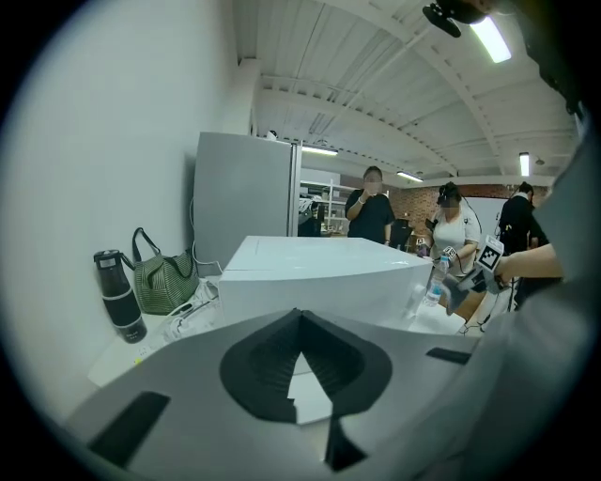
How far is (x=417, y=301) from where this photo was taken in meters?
0.277

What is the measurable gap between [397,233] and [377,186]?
1.656 meters

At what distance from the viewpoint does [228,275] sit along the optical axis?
0.189 meters

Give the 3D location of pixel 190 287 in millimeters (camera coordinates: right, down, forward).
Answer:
(-449, 207, 470)

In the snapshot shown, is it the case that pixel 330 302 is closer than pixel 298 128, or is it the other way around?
pixel 330 302

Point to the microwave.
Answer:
[320,277]

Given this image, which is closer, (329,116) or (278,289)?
(278,289)

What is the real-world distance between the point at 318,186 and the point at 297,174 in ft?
10.142

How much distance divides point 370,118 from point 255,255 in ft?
9.919

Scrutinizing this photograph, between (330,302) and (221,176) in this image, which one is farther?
(221,176)

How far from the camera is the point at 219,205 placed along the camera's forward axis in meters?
0.666

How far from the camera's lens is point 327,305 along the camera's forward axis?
0.215 meters

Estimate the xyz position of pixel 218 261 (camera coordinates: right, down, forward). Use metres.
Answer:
(-0.459, 0.137, 0.717)

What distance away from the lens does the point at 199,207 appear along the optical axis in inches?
24.64

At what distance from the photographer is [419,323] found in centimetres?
40.5

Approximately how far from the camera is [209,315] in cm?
41.4

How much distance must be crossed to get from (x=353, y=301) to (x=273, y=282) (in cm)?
14.3

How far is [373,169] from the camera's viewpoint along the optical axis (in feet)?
4.168
